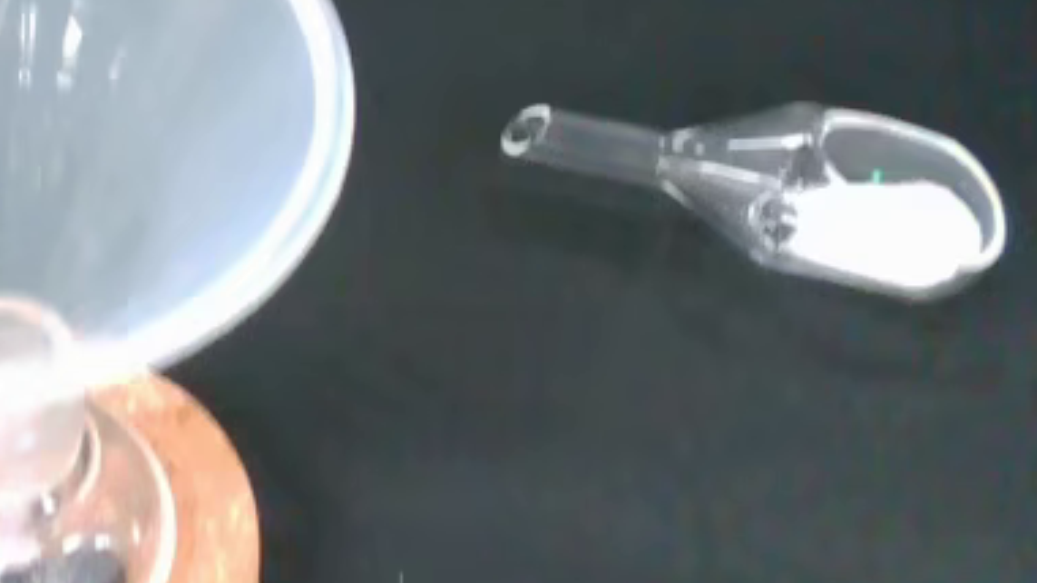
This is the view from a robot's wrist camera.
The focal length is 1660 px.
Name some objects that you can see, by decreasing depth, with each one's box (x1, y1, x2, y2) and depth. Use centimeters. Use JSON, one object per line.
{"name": "glass weighing funnel", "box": [501, 104, 1007, 300], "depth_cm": 36.1}
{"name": "white powder", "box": [784, 180, 985, 289], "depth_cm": 36.1}

